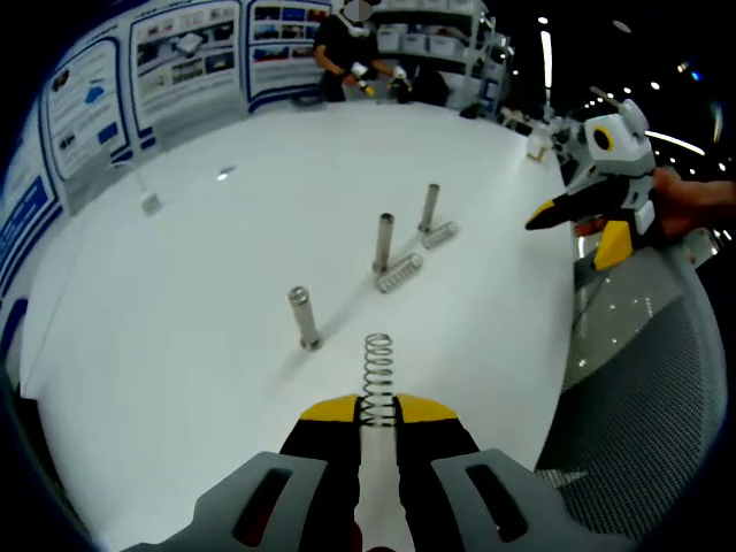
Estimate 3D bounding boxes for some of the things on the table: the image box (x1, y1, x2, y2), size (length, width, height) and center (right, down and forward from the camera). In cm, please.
- metal pin: [288, 286, 322, 351]; [1.3, 1.0, 5.9]; [-4.0, 3.2, 15.3] cm

